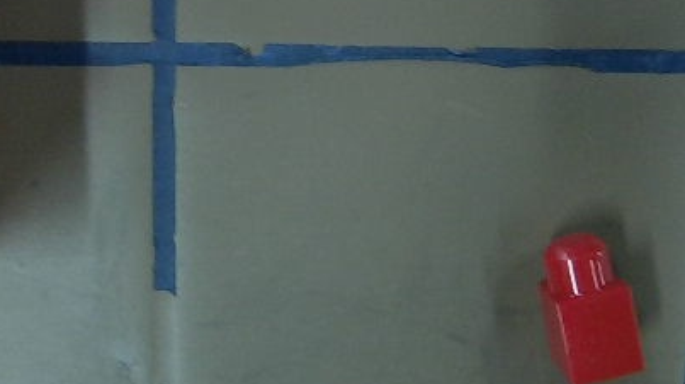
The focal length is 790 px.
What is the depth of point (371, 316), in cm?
35.0
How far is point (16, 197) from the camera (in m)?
0.340
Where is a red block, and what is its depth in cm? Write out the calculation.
Pixel: (588, 304)
Edges: (574, 235), (603, 379)
Size in pixels = sqrt((603 - 574)^2 + (379 - 235)^2) = 147 px
True size ≈ 5.9 cm
Depth = focal length * true size / size in pixels = 790 * 5.9 / 147 = 31.7 cm
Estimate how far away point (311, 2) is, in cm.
32.7
